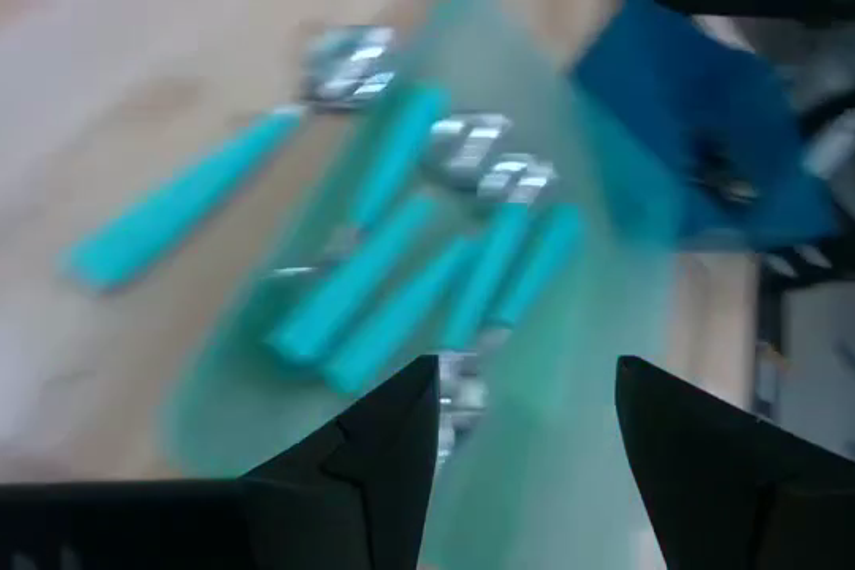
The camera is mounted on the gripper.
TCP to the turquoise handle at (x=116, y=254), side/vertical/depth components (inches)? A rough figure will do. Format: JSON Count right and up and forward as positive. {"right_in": -6, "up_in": 0, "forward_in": 3}
